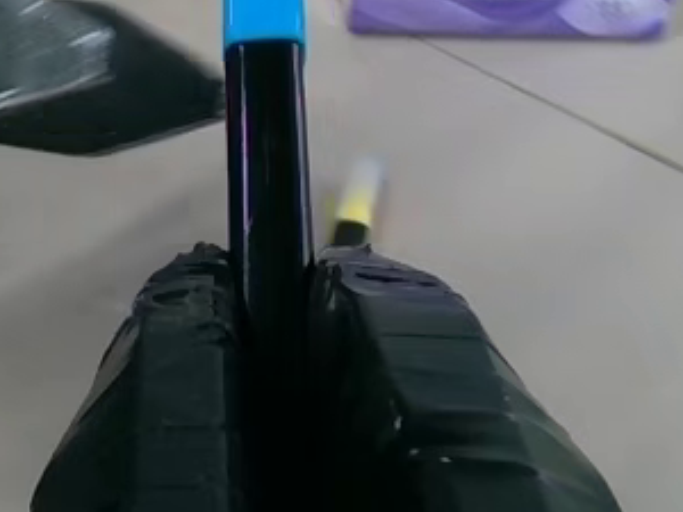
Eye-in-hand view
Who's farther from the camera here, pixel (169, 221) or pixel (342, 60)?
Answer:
Pixel (342, 60).
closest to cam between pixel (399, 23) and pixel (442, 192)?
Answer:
Pixel (442, 192).
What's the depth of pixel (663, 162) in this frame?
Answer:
Roughly 11.5 inches.
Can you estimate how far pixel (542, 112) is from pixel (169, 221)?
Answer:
Roughly 5.1 inches.
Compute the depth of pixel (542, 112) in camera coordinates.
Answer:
Roughly 12.1 inches.
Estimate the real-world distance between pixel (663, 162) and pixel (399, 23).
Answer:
Roughly 3.9 inches.
